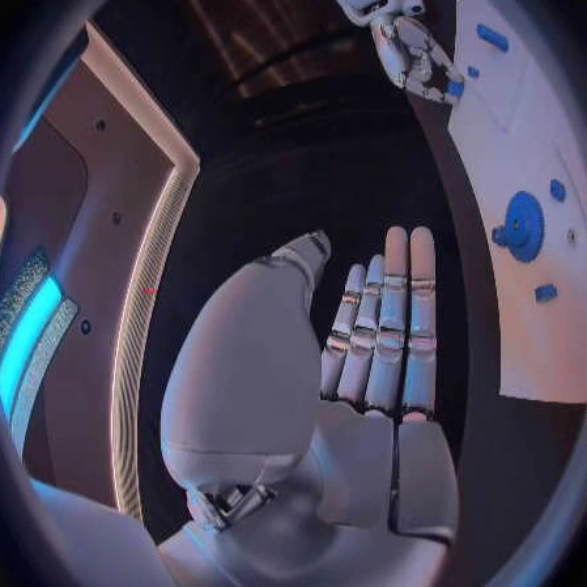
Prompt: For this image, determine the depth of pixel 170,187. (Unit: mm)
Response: 1106 mm

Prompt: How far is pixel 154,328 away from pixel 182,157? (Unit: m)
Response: 1.102 m

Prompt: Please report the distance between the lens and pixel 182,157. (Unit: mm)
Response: 1137 mm

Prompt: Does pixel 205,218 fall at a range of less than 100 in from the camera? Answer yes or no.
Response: yes

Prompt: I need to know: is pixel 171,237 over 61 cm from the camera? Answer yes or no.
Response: yes

